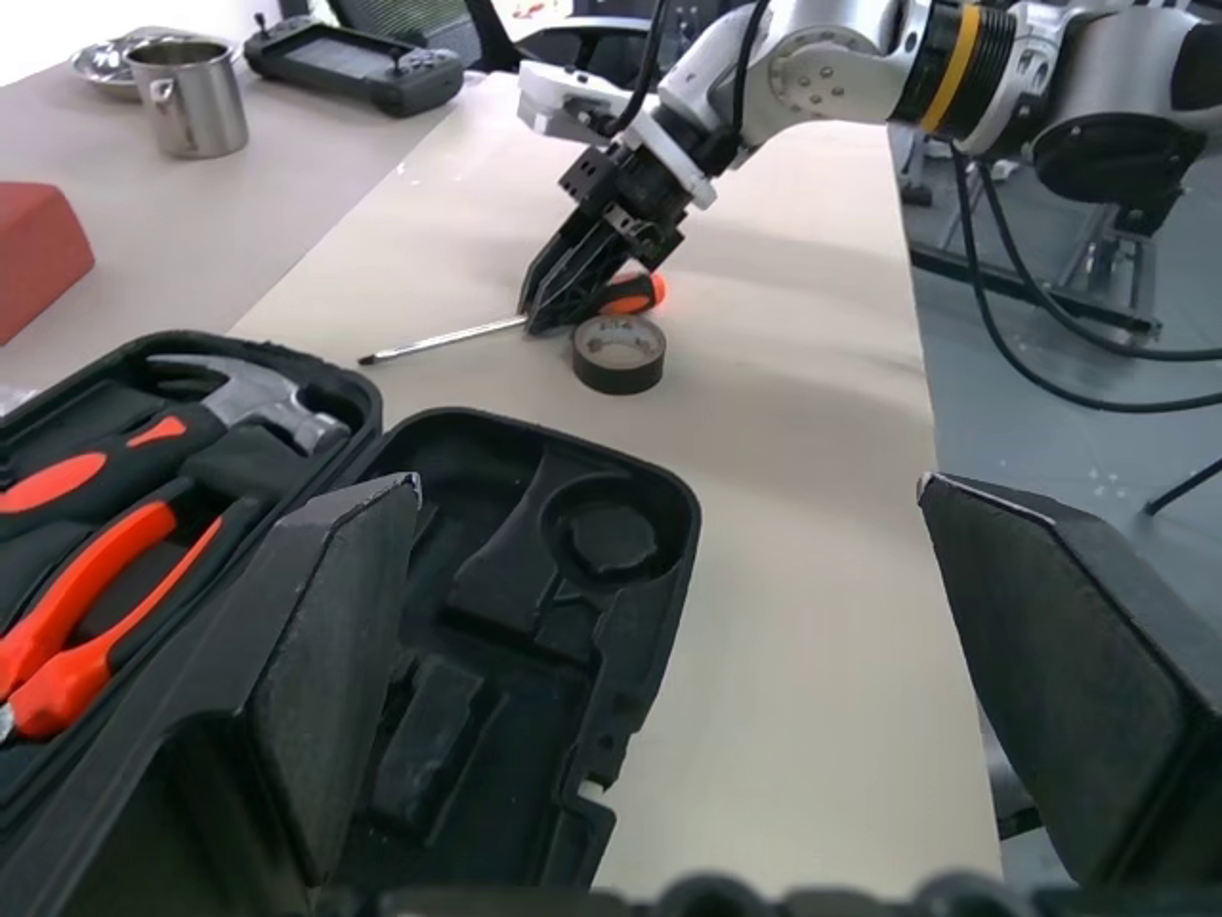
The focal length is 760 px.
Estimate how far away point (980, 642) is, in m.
0.09
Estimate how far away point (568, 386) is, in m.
0.40
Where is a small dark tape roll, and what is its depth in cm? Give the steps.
Pixel: (617, 348)
Edges: (573, 355), (663, 355)
Apparent size = 663 - 573 = 90 px
Physical size ≈ 4.7 cm
Depth = focal length · physical size / apparent size = 760 · 4.7 / 90 = 39.7 cm
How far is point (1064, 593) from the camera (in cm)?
7.2
